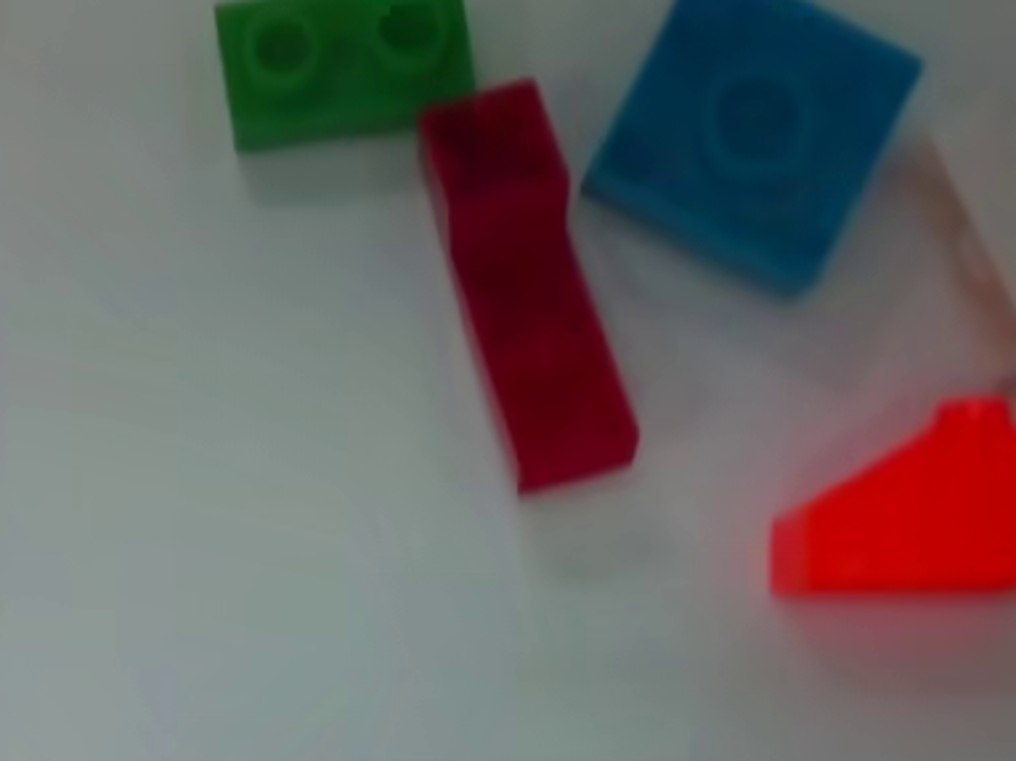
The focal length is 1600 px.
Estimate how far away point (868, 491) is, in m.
0.20
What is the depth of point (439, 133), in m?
0.20
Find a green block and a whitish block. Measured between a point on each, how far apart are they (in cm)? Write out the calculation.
Green block: pixel (343, 62), depth: about 20.6 cm
Whitish block: pixel (1012, 239), depth: about 20.4 cm
Gap in the image plane: about 8.7 cm
Depth gap = 20.6 - 20.4 = 0.2 cm
Distance = sqrt(gap in the image plane^2 + depth gap^2) = sqrt(8.7^2 + 0.2^2) = 8.7 cm
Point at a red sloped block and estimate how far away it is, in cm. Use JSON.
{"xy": [924, 513], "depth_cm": 20.2}
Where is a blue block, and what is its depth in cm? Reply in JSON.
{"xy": [752, 131], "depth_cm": 20.5}
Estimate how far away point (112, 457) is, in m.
0.21
